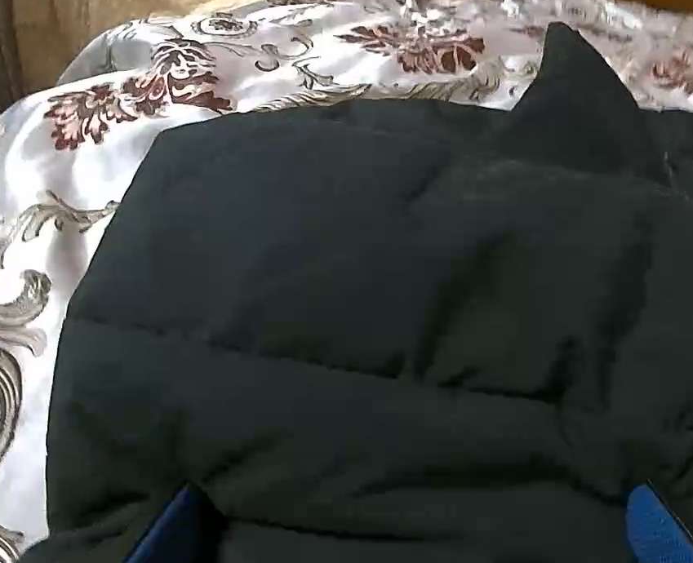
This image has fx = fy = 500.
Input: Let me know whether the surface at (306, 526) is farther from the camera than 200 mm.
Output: No.
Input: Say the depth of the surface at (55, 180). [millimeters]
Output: 256 mm.
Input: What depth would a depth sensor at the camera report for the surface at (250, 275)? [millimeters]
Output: 131 mm.
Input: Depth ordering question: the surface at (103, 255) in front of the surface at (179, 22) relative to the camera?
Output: Yes.
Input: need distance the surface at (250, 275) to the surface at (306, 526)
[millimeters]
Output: 65 mm.
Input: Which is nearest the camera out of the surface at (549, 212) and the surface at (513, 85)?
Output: The surface at (549, 212).
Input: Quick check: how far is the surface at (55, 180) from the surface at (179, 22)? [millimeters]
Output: 280 mm.
